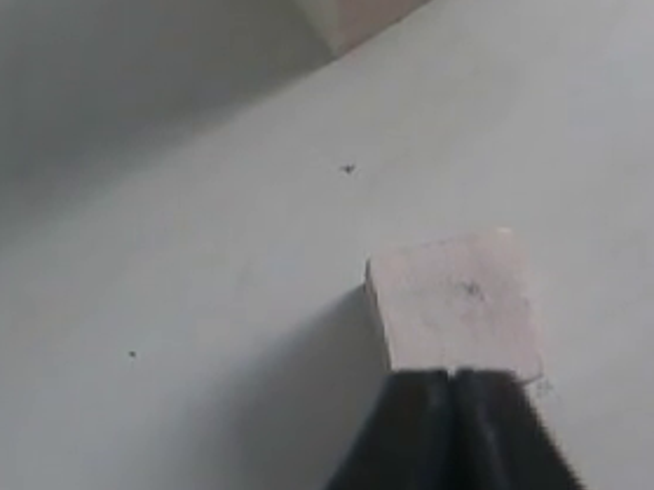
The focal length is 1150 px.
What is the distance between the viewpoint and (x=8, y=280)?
342 mm

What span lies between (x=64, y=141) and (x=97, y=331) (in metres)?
0.058

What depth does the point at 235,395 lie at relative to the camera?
0.335 metres

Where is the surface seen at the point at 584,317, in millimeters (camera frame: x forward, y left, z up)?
(338, -76, -22)

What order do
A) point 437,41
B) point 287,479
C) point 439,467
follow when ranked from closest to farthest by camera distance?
point 439,467
point 287,479
point 437,41

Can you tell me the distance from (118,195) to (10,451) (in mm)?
76

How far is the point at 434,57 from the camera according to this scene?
0.355 m

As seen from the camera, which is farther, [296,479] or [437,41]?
[437,41]

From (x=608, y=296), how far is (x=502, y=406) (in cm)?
24.2

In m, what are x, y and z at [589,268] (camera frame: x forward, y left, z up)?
(0.341, -0.078, -0.007)

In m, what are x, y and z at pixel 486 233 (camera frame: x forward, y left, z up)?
(0.304, -0.042, 0.003)

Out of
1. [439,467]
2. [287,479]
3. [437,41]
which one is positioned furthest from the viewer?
[437,41]

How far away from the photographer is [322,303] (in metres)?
0.340

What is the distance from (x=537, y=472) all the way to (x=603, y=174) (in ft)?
0.868

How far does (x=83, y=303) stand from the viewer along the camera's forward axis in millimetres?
341

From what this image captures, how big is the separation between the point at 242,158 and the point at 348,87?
3.9 cm

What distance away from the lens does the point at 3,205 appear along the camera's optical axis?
0.347m

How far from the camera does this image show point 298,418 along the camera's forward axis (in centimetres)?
33.3

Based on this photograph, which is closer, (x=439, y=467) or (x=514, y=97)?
(x=439, y=467)

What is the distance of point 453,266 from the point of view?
30.2 cm

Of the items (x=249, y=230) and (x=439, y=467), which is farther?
(x=249, y=230)

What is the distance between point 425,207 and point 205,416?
87 mm

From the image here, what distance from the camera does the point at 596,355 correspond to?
0.335m
